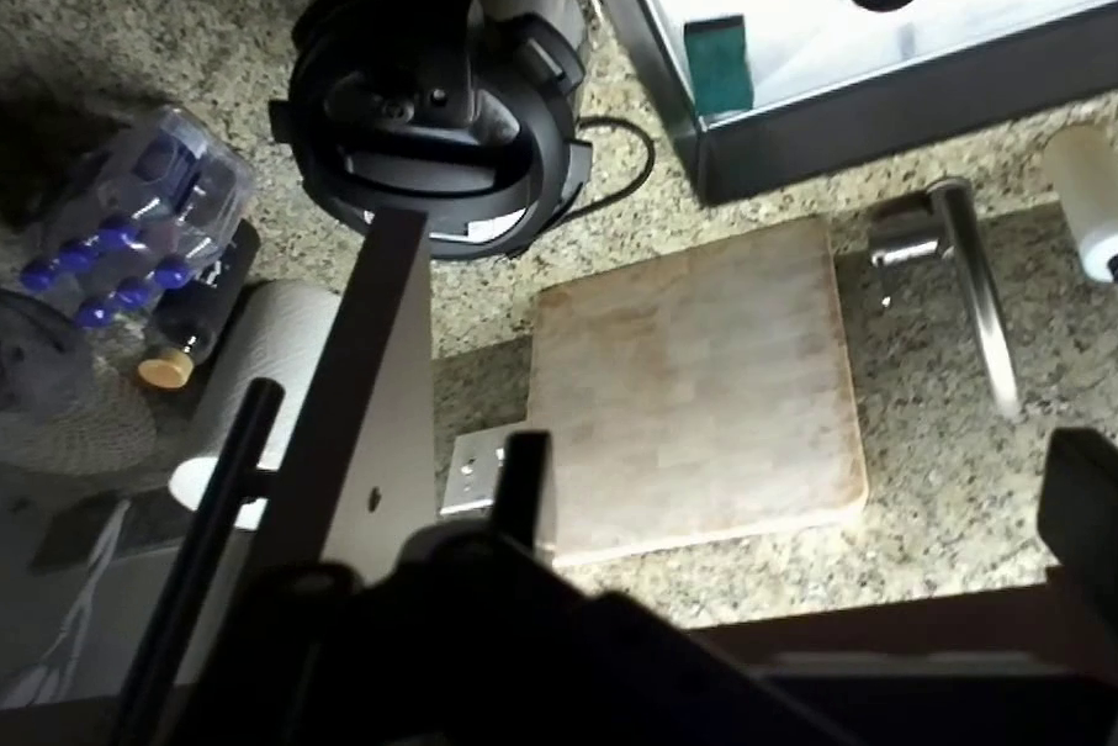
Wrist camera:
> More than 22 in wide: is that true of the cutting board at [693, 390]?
No.
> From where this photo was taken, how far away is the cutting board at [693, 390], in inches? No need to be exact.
39
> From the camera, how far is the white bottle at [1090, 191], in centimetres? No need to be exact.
91
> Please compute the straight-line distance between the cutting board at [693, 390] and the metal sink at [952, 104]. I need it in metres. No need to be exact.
0.44
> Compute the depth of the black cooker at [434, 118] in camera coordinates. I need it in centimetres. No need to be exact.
67
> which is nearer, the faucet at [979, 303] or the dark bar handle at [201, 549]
dark bar handle
